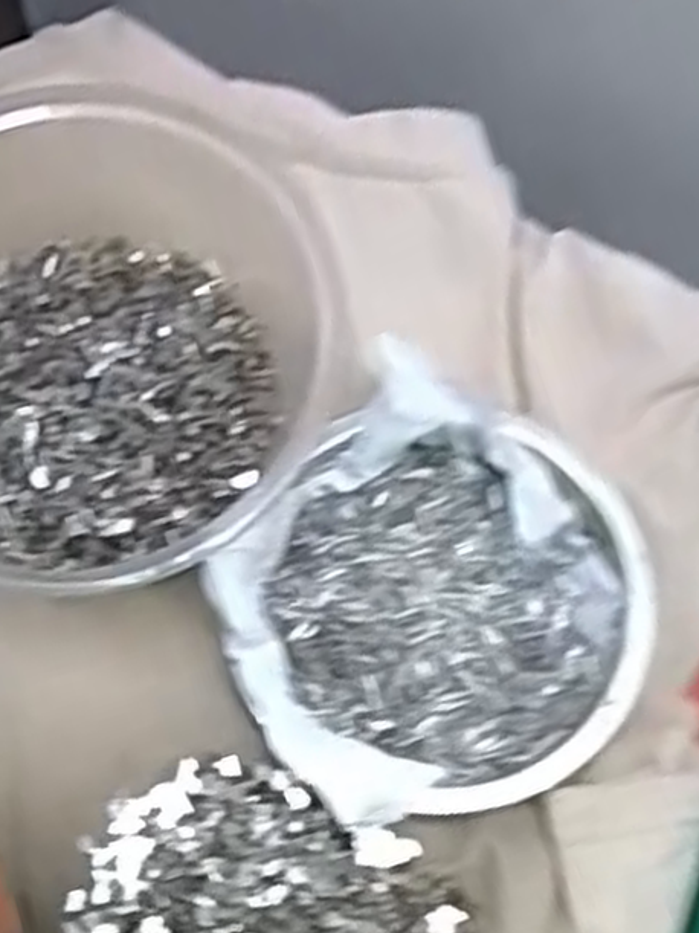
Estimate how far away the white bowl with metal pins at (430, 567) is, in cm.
35.2
